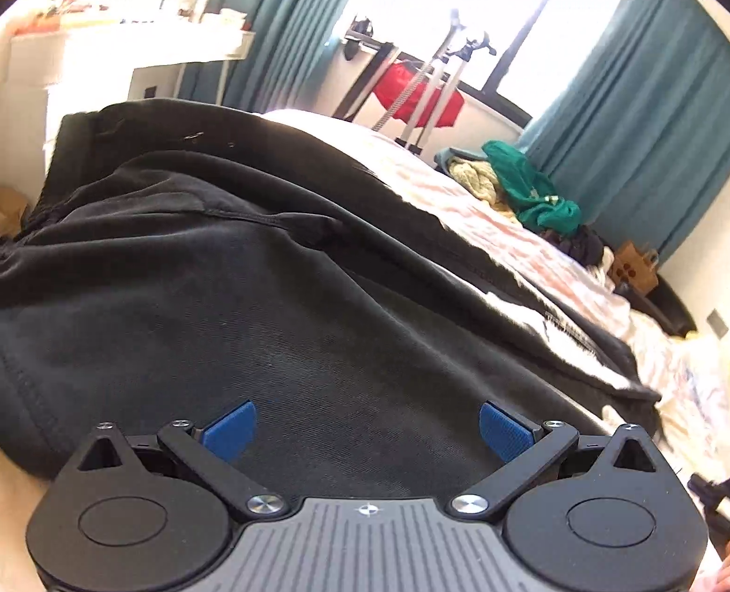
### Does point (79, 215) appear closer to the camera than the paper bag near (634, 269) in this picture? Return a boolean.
True

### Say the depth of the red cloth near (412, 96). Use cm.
Estimated at 121.9 centimeters.

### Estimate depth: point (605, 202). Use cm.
Point (605, 202) sits about 157.6 centimeters away.

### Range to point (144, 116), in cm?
It's 29.9 centimeters away.

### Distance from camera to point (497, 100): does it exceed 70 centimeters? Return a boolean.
True

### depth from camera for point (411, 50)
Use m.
That's 1.581 meters.

